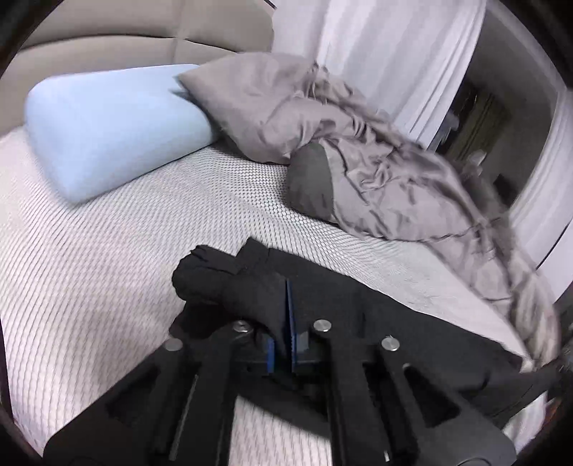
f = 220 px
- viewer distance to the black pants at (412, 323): 331 mm
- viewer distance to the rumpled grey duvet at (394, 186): 564 mm
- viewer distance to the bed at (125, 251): 249 mm
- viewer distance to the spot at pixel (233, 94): 503 mm
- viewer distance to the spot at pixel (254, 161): 562 mm
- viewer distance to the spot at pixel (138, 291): 222 mm
